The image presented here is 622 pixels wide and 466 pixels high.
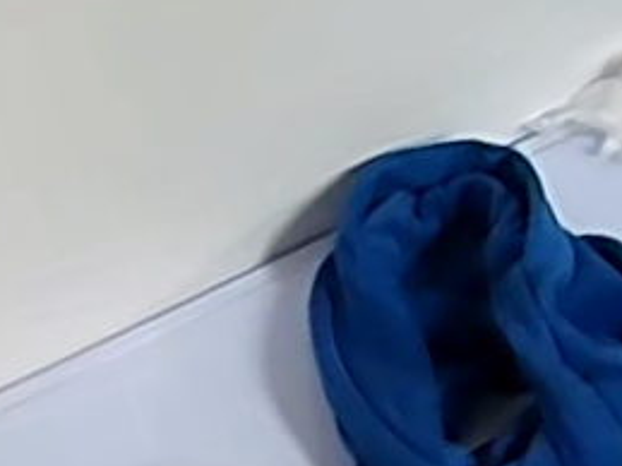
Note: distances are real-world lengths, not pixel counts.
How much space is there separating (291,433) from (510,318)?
0.122 m

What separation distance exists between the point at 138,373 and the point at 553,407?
221 millimetres

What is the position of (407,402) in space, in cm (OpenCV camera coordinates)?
(4.4, 7.8, 64.7)

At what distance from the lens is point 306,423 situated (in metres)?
0.691

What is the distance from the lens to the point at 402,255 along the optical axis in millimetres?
707

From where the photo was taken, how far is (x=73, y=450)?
0.717 metres

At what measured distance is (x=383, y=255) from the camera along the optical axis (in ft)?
2.302

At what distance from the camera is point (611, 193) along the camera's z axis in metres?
0.808

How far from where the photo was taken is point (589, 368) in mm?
633

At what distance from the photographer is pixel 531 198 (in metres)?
0.707

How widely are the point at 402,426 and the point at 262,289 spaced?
0.136m

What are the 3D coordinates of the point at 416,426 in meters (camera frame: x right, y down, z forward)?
(0.048, 0.087, 0.638)

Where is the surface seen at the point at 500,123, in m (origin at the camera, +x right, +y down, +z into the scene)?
(0.109, -0.062, 0.821)

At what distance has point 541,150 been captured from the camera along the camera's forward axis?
0.814 m

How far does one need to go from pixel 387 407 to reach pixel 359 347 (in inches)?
1.77

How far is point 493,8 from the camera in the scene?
0.796 meters

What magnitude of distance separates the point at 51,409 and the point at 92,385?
24 mm
